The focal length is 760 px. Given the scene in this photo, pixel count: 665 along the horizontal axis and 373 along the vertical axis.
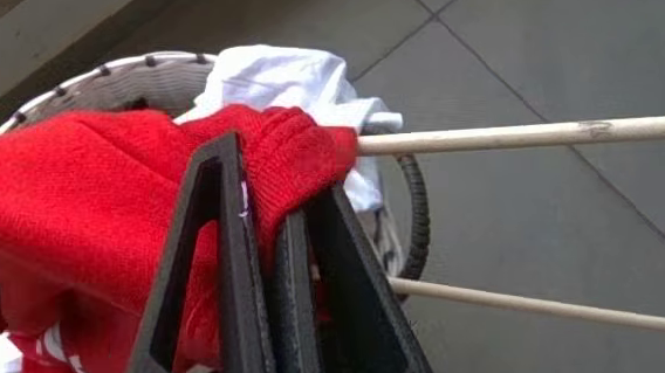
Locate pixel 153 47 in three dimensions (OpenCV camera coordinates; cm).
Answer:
(-24.0, -18.6, 98.9)

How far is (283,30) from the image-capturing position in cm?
102.4

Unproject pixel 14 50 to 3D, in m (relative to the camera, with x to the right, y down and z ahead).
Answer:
(-0.355, -0.153, 0.801)

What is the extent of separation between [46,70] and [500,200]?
58.8cm

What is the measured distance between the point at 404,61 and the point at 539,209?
0.831 feet

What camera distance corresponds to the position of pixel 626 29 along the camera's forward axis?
109.6 centimetres

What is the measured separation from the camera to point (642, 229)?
3.341 feet

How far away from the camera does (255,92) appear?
1.941ft

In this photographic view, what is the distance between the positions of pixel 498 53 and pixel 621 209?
0.820ft

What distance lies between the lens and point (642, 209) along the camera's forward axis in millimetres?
1025

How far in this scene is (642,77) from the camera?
3.541 feet

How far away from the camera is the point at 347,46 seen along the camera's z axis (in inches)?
40.55

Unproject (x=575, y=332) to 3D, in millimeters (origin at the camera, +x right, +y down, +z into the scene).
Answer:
(283, 176, 977)

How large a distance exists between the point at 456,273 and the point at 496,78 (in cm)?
26.6

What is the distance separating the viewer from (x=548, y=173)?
40.19 inches

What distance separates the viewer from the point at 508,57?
3.474ft
